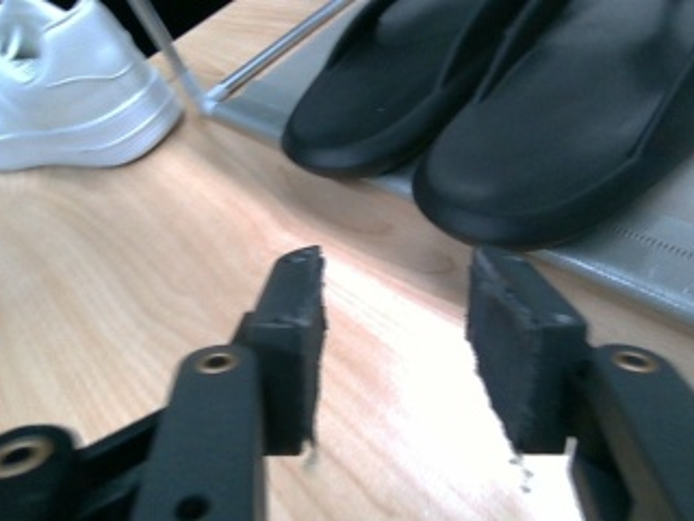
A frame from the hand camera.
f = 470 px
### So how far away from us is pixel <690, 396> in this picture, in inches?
2.4 inches or so.

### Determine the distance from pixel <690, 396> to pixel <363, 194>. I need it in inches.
They're about 8.4 inches apart.

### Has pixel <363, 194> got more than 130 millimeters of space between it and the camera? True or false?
True

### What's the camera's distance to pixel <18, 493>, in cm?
Estimated at 5.2 centimeters.

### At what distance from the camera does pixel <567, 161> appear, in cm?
It's about 18.8 centimeters away.

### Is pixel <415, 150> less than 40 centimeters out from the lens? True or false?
True

